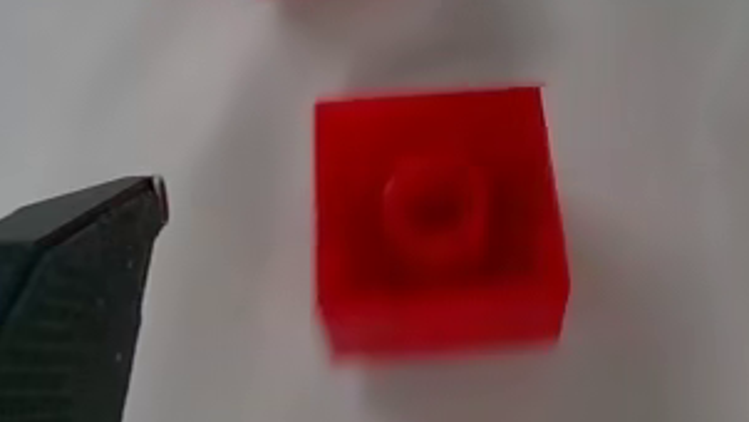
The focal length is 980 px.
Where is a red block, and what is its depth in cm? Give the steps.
Pixel: (437, 219)
Edge pixels: (430, 96), (447, 351)
Apparent size = √((447 − 430)² + (351 − 96)²) = 256 px
Physical size ≈ 3.6 cm
Distance = focal length × physical size ÷ apparent size = 980 × 3.6 ÷ 256 = 13.8 cm
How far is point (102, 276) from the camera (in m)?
0.085
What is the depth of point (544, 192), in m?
0.135
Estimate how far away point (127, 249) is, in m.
0.092
